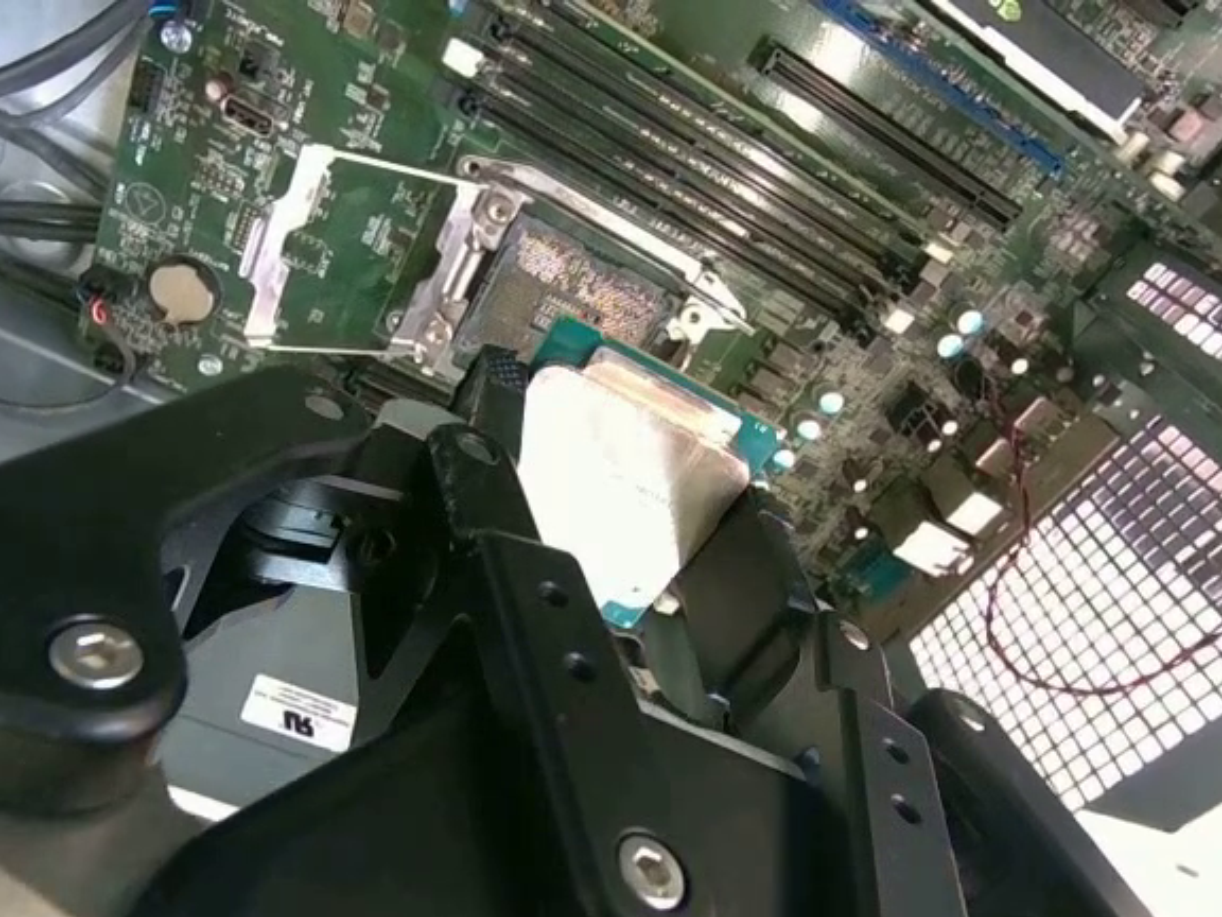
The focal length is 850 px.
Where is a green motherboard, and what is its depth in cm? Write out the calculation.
Pixel: (826, 202)
Edges: (132, 287), (1091, 287)
Apparent size = 1091 - 132 = 959 px
Real size ≈ 31.0 cm
Depth = focal length × real size / apparent size = 850 × 31.0 / 959 = 27.5 cm
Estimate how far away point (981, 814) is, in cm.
10.1
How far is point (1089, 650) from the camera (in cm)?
24.0
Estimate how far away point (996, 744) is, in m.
0.107
